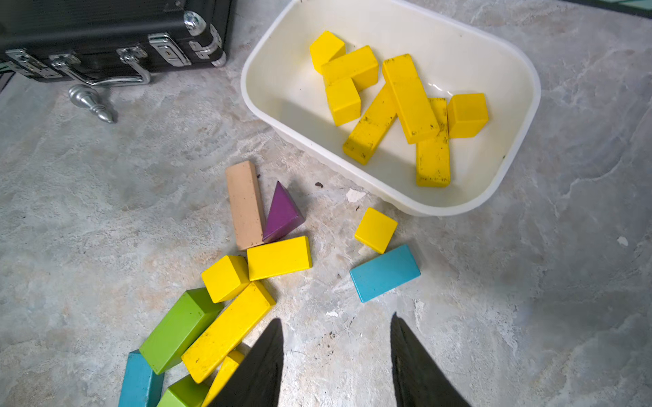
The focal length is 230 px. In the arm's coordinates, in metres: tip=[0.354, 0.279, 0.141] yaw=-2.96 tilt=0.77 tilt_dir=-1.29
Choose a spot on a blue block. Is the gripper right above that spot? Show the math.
Blue block: pixel (392, 269)
Going straight down, the gripper lands at: (346, 300)
Error right in the image ~ 0.044 m
Error up in the image ~ 0.028 m
Image right, in the arm's axes = (cos(yaw), sin(yaw)) = (cos(-2.96), sin(-2.96)) = (-0.984, -0.181)
Image up, in the arm's axes = (-sin(yaw), cos(yaw)) = (0.181, -0.984)
Move = error right * image right + error up * image up = 0.044 * (-0.984, -0.181) + 0.028 * (0.181, -0.984) = (-0.038, -0.036) m
Target = tip + move = (0.354, 0.279) + (-0.038, -0.036) = (0.316, 0.243) m
Length of the move = sqrt((-0.038)**2 + (-0.036)**2) = 0.052 m
Lined up (within 0.02 m)? 0.052 >= 0.02, so no
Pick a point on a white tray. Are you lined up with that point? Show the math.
White tray: pixel (465, 61)
Going straight down, the gripper lands at: (346, 300)
Error right in the image ~ 0.121 m
Error up in the image ~ 0.210 m
Image right, in the arm's axes = (cos(yaw), sin(yaw)) = (cos(-2.96), sin(-2.96)) = (-0.984, -0.181)
Image up, in the arm's axes = (-sin(yaw), cos(yaw)) = (0.181, -0.984)
Move = error right * image right + error up * image up = 0.121 * (-0.984, -0.181) + 0.210 * (0.181, -0.984) = (-0.081, -0.229) m
Target = tip + move = (0.354, 0.279) + (-0.081, -0.229) = (0.273, 0.050) m
Length of the move = sqrt((-0.081)**2 + (-0.229)**2) = 0.243 m
Lined up (within 0.02 m)? 0.243 >= 0.02, so no
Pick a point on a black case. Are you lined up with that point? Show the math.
Black case: pixel (89, 41)
Going straight down, the gripper lands at: (346, 300)
Error right in the image ~ -0.299 m
Error up in the image ~ 0.267 m
Image right, in the arm's axes = (cos(yaw), sin(yaw)) = (cos(-2.96), sin(-2.96)) = (-0.984, -0.181)
Image up, in the arm's axes = (-sin(yaw), cos(yaw)) = (0.181, -0.984)
Move = error right * image right + error up * image up = -0.299 * (-0.984, -0.181) + 0.267 * (0.181, -0.984) = (0.343, -0.209) m
Target = tip + move = (0.354, 0.279) + (0.343, -0.209) = (0.697, 0.070) m
Length of the move = sqrt(0.343**2 + (-0.209)**2) = 0.402 m
Lined up (within 0.02 m)? 0.402 >= 0.02, so no
